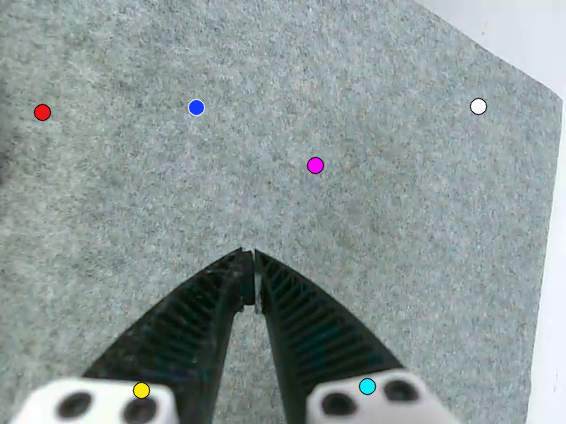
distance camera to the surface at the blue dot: 25.0 cm
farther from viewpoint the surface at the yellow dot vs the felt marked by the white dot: the felt marked by the white dot
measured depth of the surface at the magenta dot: 28.1 cm
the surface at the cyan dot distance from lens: 7.7 cm
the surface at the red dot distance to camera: 21.7 cm
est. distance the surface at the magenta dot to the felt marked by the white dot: 17.0 cm
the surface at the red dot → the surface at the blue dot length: 8.4 cm
